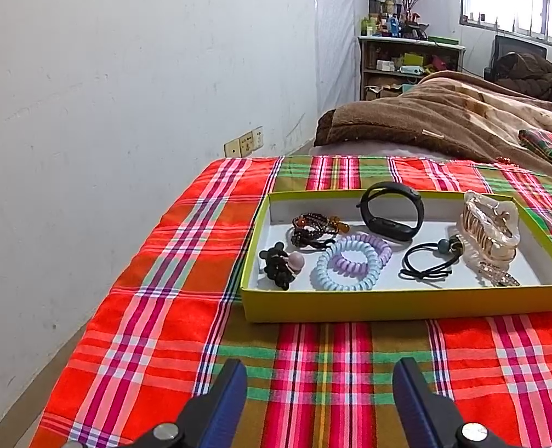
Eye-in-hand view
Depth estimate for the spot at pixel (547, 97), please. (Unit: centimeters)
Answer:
About 163.3 cm.
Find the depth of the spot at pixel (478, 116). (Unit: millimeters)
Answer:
About 744 mm.
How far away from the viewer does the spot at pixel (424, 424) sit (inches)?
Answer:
About 2.8 in.
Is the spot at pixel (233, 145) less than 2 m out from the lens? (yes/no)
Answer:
Yes.
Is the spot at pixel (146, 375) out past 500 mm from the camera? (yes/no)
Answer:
No.
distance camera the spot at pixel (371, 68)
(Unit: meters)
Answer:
About 2.252 m.
